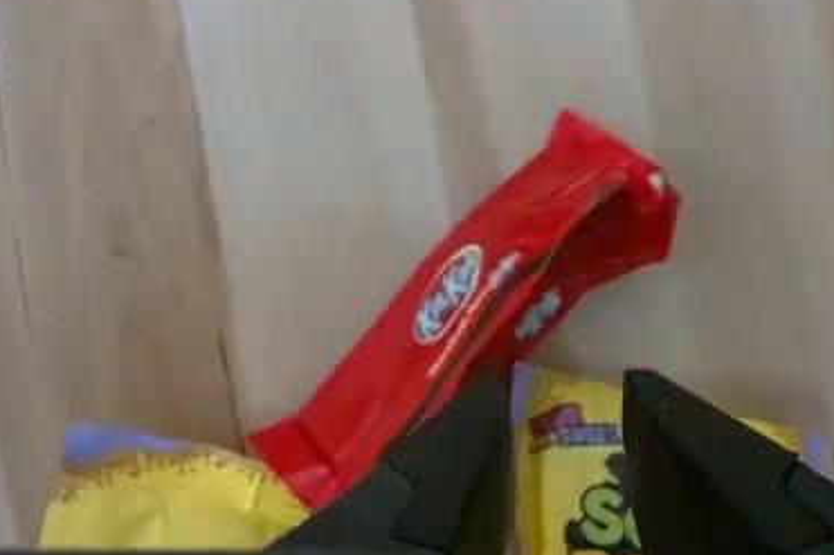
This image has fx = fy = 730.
Estimate the camera's range to the red KitKat @ column 486, row 299. Use metres. -> 0.124 meters
Work out how much the end effector should move sideways and vertically to point at the red KitKat @ column 486, row 299. Use metres. -> 0.013 meters left, 0.009 meters up
am I lined up on the yellow Sour Patch packet @ column 569, row 533 to within 0.02 meters
(Y/N) -> N
From this vantage point, how far off is the yellow Sour Patch packet @ column 569, row 533? Use metres. -> 0.134 meters
